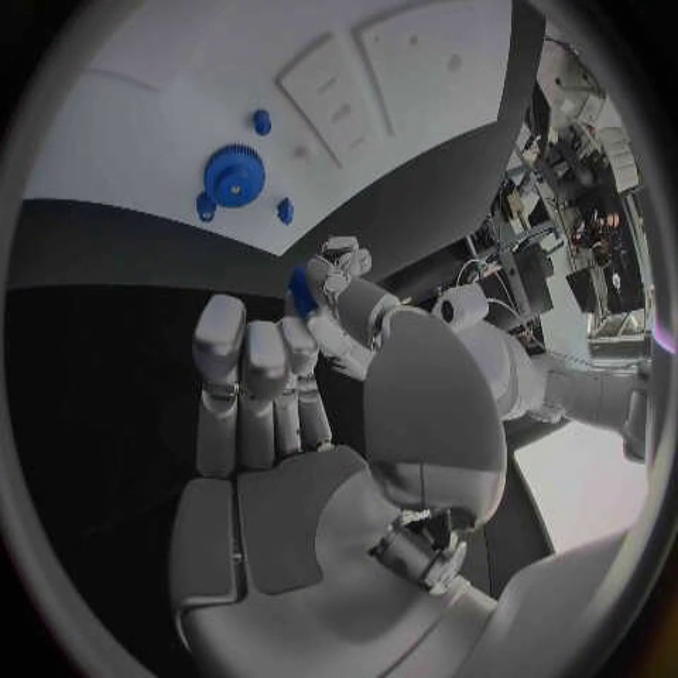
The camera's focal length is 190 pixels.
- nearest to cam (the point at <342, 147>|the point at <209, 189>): the point at <209, 189>
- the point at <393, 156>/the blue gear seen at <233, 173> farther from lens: the point at <393, 156>
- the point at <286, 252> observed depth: 33.0 centimeters
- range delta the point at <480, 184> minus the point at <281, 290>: -20.2 centimeters
